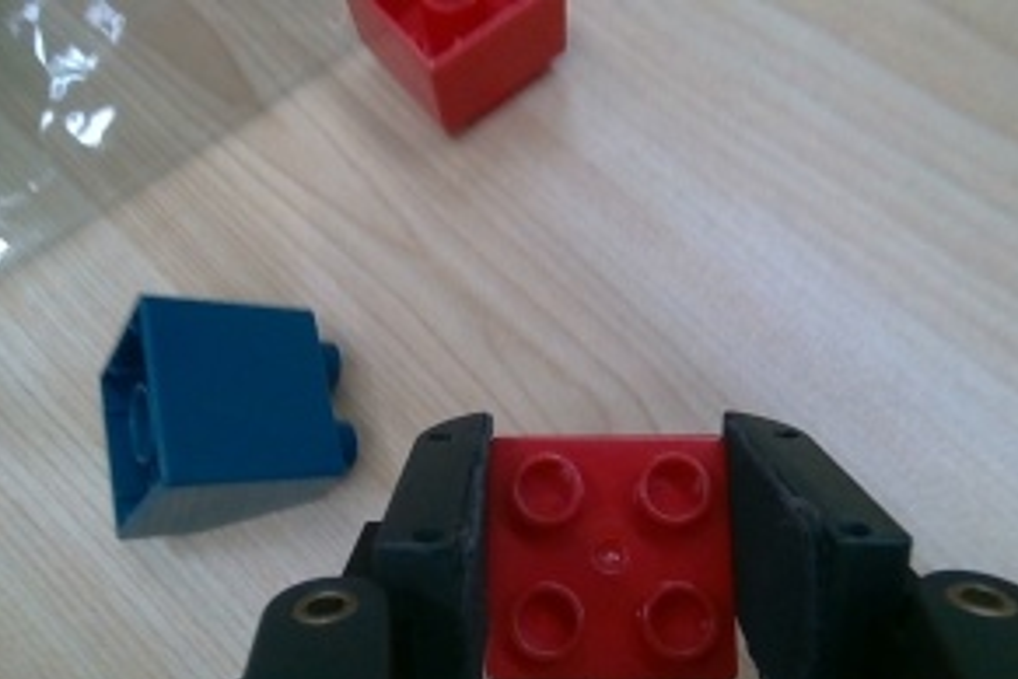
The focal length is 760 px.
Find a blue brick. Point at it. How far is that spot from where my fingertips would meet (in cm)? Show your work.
Where the fingertips would meet: pixel (601, 464), depth ~ 11.2 cm
Blue brick: pixel (218, 418), depth ~ 11.7 cm
Ahead = object depth - fingertip depth = 11.7 - 11.2 = 0.5 cm
Right of the fingertips ~ -5.9 cm
Down from the fingertips ~ -0.7 cm
Distance = sqrt(ahead**2 + right**2 + down**2) = sqrt(0.5**2 + (-5.9)**2 + (-0.7)**2) = 6.0 cm
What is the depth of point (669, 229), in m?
0.15
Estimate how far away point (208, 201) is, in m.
0.16
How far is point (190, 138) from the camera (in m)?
0.16
